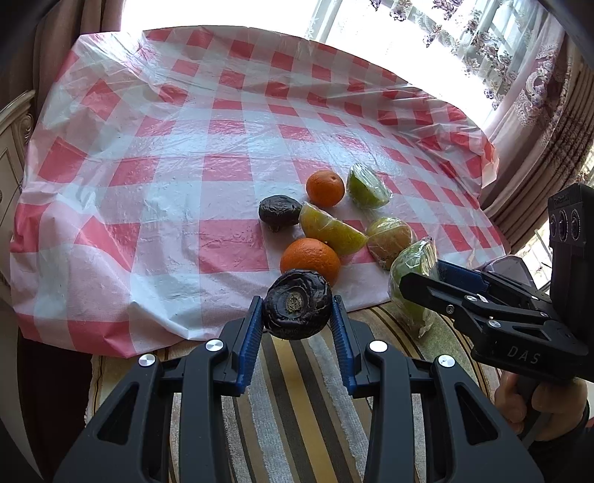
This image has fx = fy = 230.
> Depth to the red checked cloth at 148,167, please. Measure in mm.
Roughly 211 mm.
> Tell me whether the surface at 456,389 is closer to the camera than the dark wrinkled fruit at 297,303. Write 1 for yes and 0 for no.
1
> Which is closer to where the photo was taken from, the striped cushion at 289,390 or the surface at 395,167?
The striped cushion at 289,390.
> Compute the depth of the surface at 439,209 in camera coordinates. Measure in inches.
Roughly 13.6 in.
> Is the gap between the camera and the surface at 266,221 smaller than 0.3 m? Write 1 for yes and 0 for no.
1
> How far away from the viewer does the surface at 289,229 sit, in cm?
Roughly 21.4 cm.
